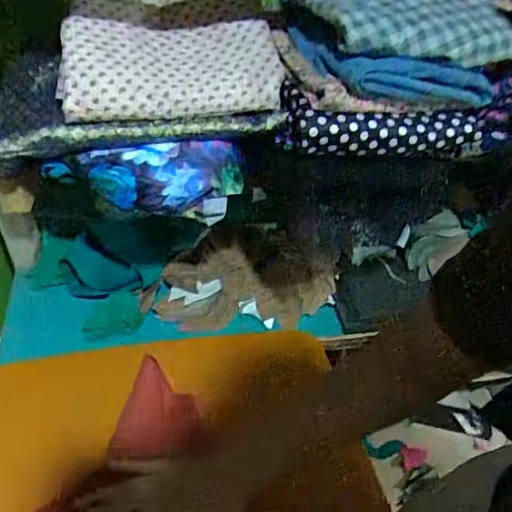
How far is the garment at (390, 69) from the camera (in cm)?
63.5
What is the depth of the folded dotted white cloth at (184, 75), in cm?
61.4
